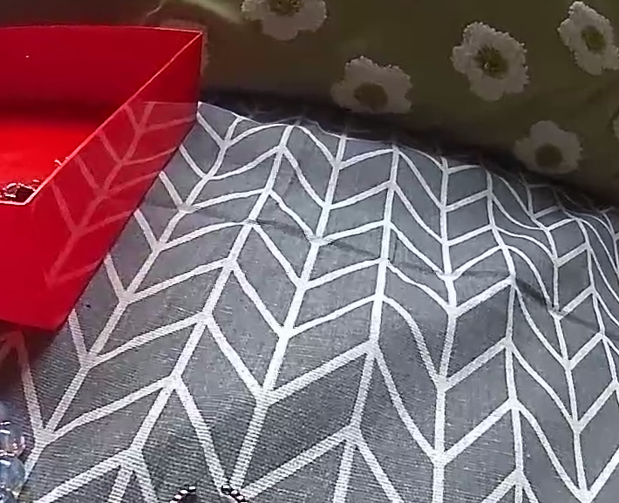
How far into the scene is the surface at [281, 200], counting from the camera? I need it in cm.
Roughly 24 cm.
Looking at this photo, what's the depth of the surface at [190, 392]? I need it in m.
Its depth is about 0.15 m.
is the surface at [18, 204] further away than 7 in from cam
no
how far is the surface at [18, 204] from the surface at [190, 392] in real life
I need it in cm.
7 cm or so.
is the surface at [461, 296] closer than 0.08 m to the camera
no
